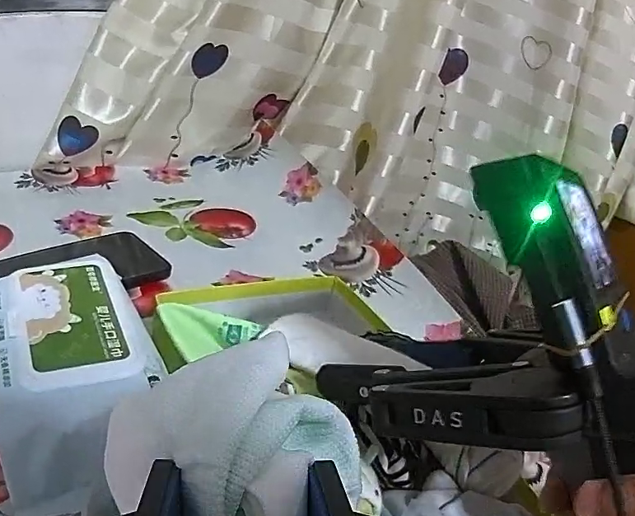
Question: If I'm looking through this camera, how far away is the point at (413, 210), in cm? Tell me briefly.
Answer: In camera coordinates, the point at (413, 210) has a depth of 86.2 cm.

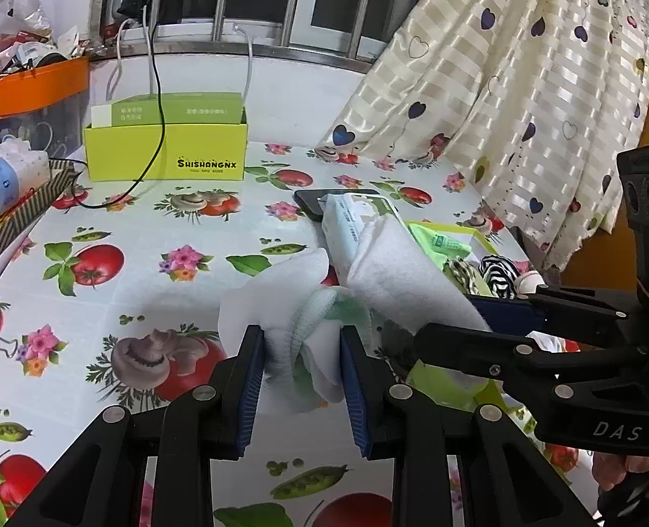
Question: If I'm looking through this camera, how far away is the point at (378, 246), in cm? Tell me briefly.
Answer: In camera coordinates, the point at (378, 246) has a depth of 11.3 cm.

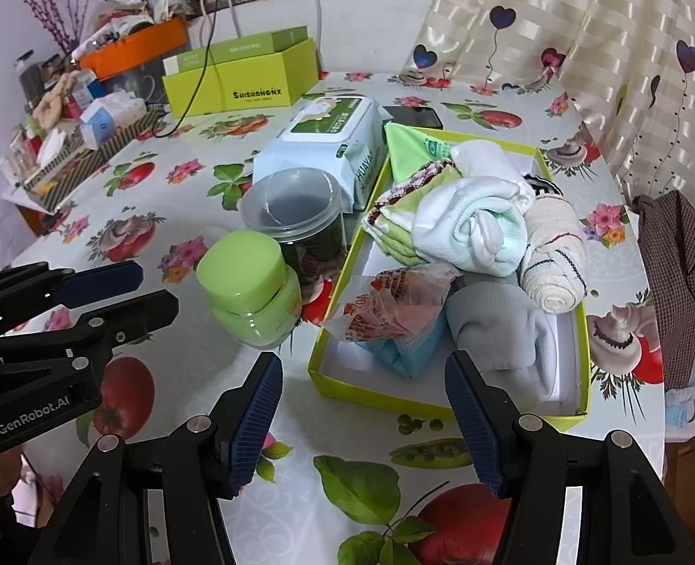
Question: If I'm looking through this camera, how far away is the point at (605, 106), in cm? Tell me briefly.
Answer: In camera coordinates, the point at (605, 106) has a depth of 40.1 cm.

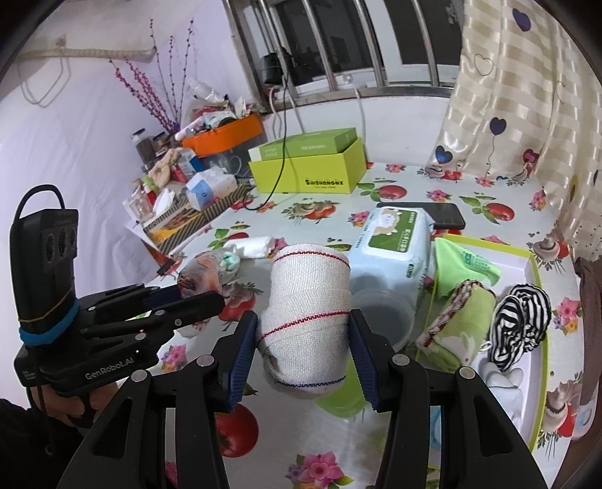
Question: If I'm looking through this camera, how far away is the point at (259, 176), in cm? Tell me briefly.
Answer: In camera coordinates, the point at (259, 176) has a depth of 58.5 cm.

